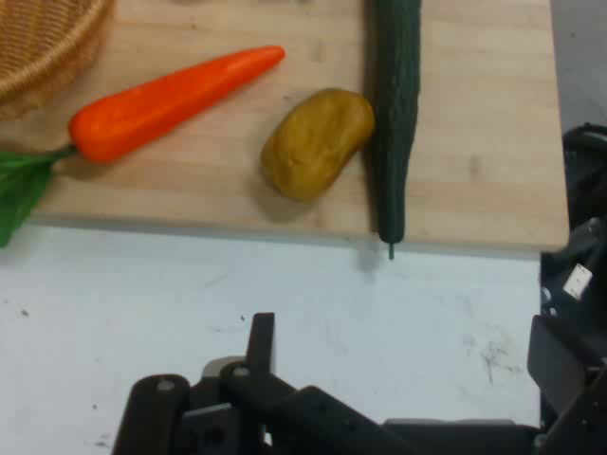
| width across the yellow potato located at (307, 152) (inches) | 2.1 |
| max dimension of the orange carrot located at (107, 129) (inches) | 6.6 |
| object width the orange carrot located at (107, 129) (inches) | 1.3 |
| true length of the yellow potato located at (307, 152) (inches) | 3.4 |
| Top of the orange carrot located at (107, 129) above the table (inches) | 2.0 |
